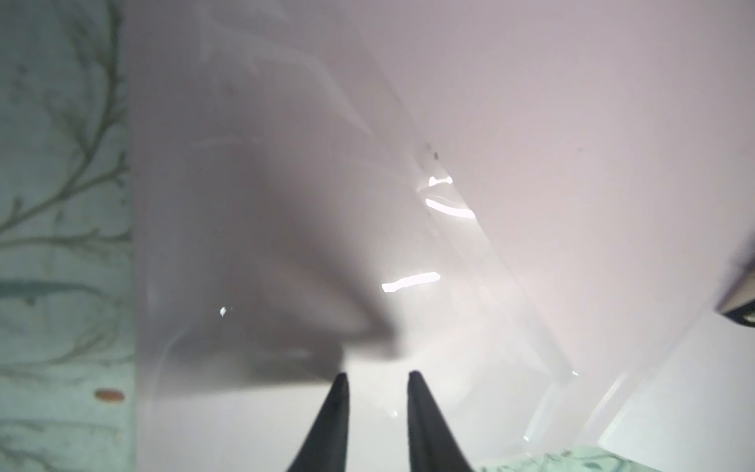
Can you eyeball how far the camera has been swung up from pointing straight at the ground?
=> Around 27 degrees.
